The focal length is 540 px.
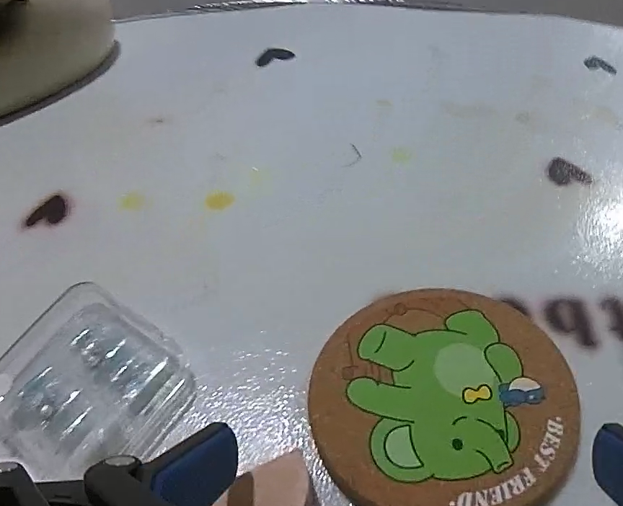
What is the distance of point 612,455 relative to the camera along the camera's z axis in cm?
10.9

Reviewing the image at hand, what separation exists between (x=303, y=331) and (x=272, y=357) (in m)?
0.016

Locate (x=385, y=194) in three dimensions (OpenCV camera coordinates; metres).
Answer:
(0.036, -0.029, 0.265)

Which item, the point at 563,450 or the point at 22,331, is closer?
the point at 563,450

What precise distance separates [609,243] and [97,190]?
271 millimetres

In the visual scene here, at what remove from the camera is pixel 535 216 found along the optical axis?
0.817 ft

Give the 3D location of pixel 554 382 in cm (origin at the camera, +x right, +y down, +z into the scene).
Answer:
(8.7, 4.7, 17.7)

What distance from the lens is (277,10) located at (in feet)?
1.472

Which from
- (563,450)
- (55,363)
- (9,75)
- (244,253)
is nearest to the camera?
(563,450)

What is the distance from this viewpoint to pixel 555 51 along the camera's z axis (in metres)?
0.386

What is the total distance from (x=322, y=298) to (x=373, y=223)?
5.0 cm

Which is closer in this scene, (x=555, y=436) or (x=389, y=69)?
(x=555, y=436)

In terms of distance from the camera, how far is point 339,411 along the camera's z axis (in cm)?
17.7

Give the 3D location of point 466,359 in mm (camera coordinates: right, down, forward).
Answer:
(56, 39, 187)

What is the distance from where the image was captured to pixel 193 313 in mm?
220

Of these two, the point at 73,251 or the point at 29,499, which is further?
the point at 73,251

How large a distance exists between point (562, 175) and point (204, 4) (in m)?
0.968

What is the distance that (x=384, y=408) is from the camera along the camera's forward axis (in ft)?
0.578

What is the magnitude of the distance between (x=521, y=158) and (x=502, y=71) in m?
0.111

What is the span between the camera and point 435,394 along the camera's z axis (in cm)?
17.8

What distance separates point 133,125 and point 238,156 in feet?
0.289

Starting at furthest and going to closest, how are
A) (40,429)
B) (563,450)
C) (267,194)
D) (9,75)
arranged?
1. (9,75)
2. (267,194)
3. (40,429)
4. (563,450)

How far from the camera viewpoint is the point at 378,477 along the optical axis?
15.9 centimetres
